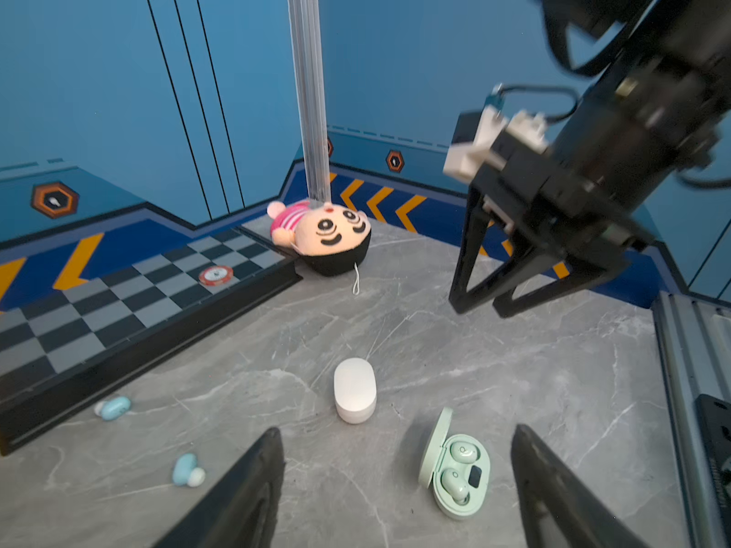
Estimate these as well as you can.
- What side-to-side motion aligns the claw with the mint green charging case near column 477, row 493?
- 2.4 in right
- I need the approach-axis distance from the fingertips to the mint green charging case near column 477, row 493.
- 2.9 in
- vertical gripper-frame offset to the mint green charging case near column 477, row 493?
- 6.2 in down
